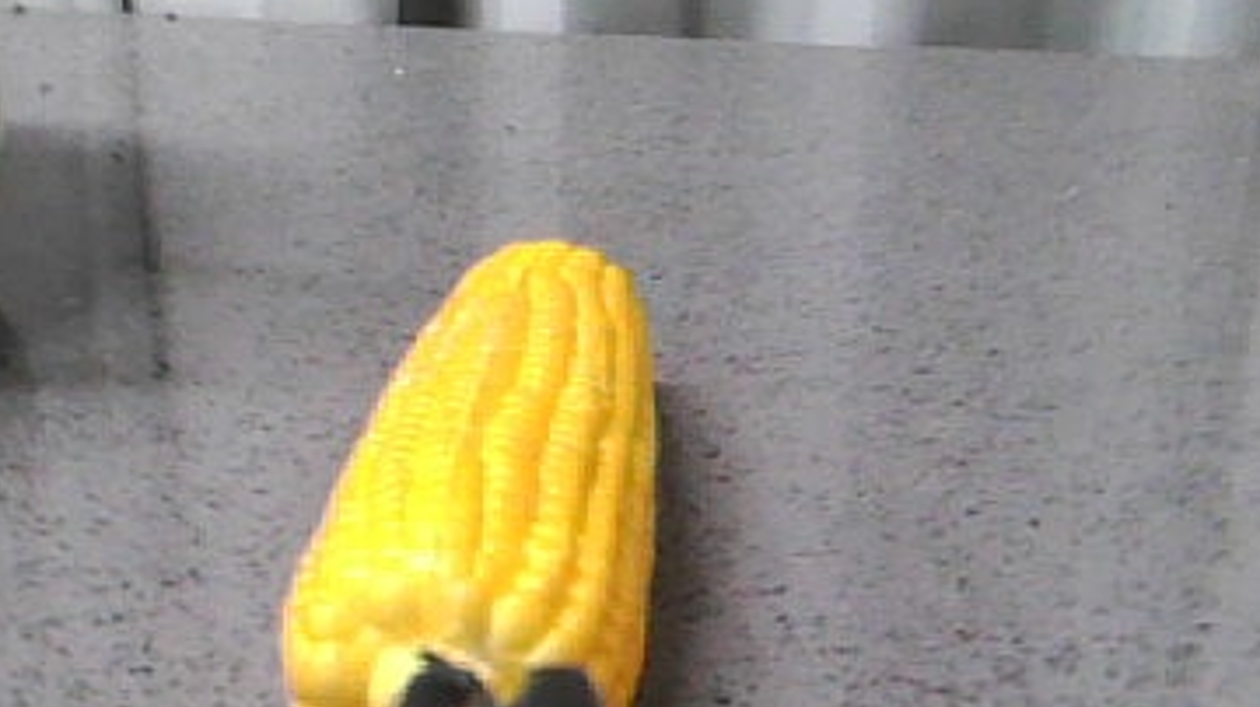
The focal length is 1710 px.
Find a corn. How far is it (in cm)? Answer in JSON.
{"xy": [481, 544], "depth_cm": 23.1}
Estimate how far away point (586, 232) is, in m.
0.470
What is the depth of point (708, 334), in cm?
40.5
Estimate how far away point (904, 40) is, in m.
0.675
